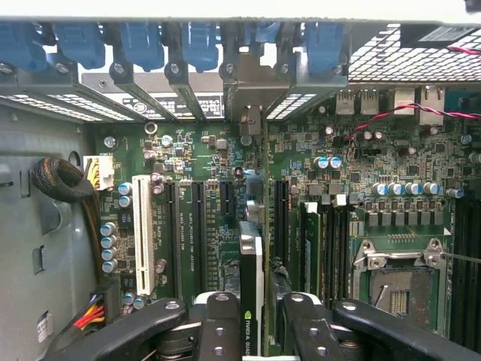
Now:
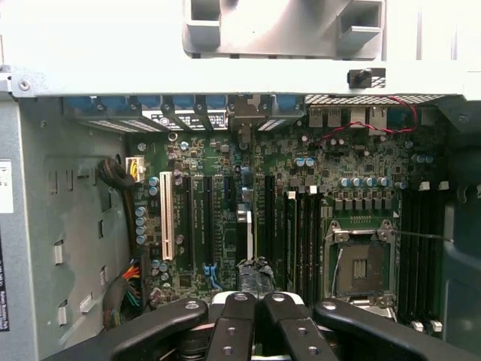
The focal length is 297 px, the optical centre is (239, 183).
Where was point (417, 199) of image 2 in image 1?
[477, 212]
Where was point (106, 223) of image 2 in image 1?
[50, 250]
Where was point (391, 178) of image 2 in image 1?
[442, 184]
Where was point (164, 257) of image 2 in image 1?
[140, 291]
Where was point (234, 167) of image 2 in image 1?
[234, 169]
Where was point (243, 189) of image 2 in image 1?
[247, 201]
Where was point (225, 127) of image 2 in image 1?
[222, 115]
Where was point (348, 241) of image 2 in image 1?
[384, 267]
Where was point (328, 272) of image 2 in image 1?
hidden
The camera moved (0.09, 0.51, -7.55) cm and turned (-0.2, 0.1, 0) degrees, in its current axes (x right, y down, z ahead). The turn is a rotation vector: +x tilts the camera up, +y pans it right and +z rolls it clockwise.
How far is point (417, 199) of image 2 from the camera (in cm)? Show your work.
In image 1: (477, 212)
Lens distortion: small
With the camera's turn undone = (477, 212) rotated by (0.2, -0.1, 0) degrees = (476, 211)
Parallax in x = 476 - 417 = 59 px
Pixels from centre = 476 - 239 = 237 px
Depth = (focal length × move right - pixels from centre × move ahead) / parallax = (297 × 0.09 - 237 × (-7.55)) / 59 = (26.73 - (-1789.35)) / 59 = 1816.08 / 59 = 30.8 cm
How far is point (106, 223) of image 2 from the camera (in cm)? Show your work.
In image 1: (50, 250)
Lens distortion: small
With the camera's turn undone = (50, 250) rotated by (0.2, -0.1, 0) degrees = (49, 249)
Parallax in x = 49 - 106 = -57 px
Pixels from centre = 49 - 239 = -190 px
Depth = (focal length × move right - pixels from centre × move ahead) / parallax = (297 × 0.09 - (-190) × (-7.55)) / (-57) = (26.73 - 1434.5) / (-57) = -1407.77 / (-57) = 24.7 cm
